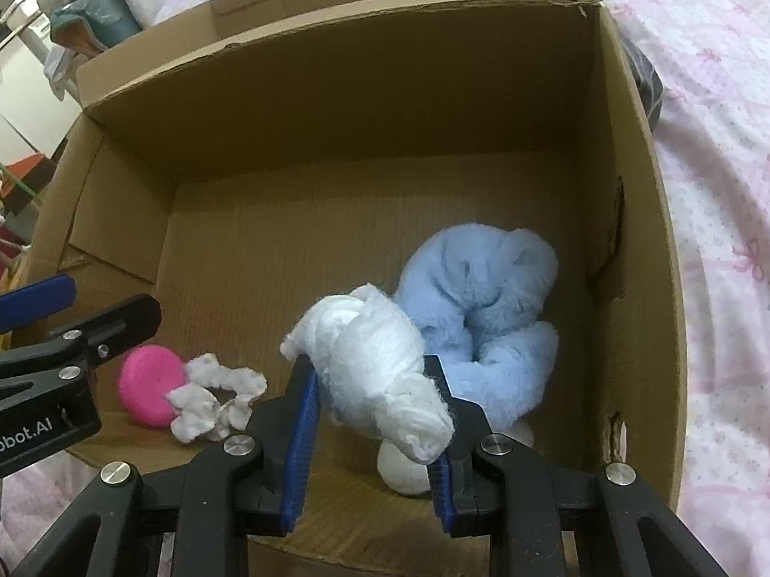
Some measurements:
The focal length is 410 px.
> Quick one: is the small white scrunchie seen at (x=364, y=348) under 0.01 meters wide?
No.
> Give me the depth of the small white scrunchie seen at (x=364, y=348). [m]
0.102 meters.
